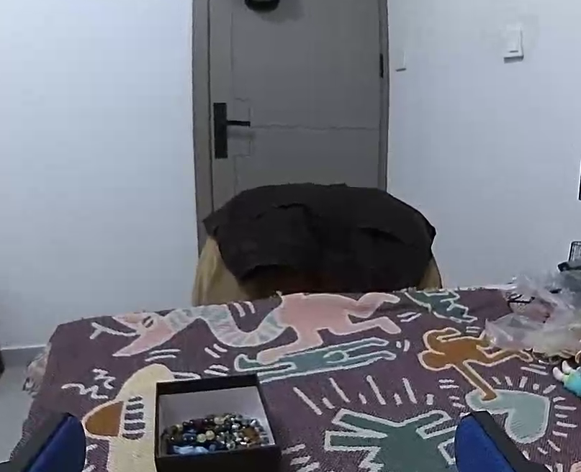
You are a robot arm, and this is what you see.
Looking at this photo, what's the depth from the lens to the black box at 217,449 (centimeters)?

34.6 cm.

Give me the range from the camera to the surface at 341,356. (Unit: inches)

23.0 in.

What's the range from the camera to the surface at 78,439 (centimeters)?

9.8 cm.

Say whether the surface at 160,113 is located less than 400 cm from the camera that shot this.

Yes.

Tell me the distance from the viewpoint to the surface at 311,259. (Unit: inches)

35.7 in.

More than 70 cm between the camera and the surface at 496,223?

Yes.

